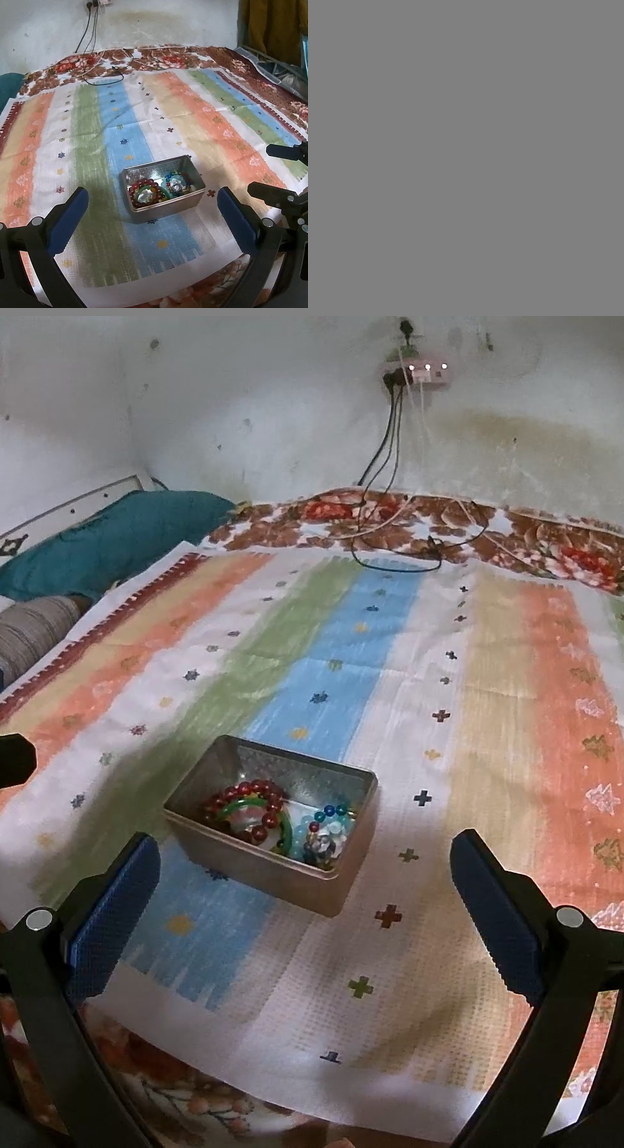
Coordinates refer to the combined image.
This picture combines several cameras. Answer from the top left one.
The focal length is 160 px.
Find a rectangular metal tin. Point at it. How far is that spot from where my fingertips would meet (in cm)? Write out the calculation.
Where the fingertips would meet: at (152, 186), depth ≈ 13.1 cm
Rectangular metal tin: at (168, 206), depth ≈ 26.8 cm
Forward = object depth − fingertip depth = 26.8 − 13.1 = 13.7 cm
Right of the fingertips ≈ 2.8 cm
Down from the fingertips ≈ 7.4 cm
Total distance = √(forward² + right² + down²) = √(13.7² + 2.8² + 7.4²) = 15.8 cm
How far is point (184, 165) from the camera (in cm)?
34.8
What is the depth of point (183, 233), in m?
0.268
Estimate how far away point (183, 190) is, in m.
0.338
